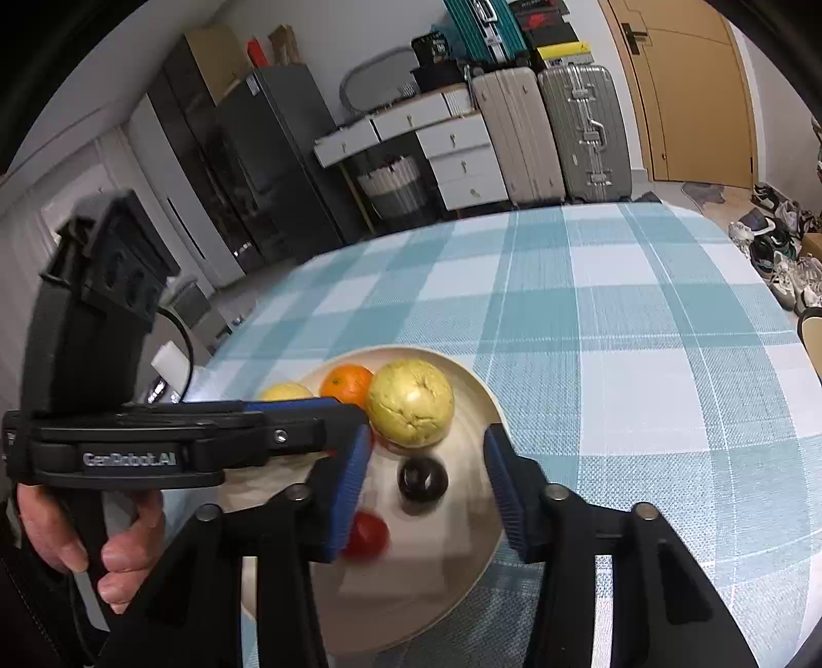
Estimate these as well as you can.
<question>So how far away from us is the plum at column 422, row 480 in this picture (cm)?</question>
<answer>14.3</answer>
<question>Let's figure out how wide the plum at column 422, row 480 is. In cm, please.</question>
<answer>2.5</answer>
<question>Let me know the depth of the blurred tomato at column 367, row 534. In cm, please.</question>
<answer>12.7</answer>
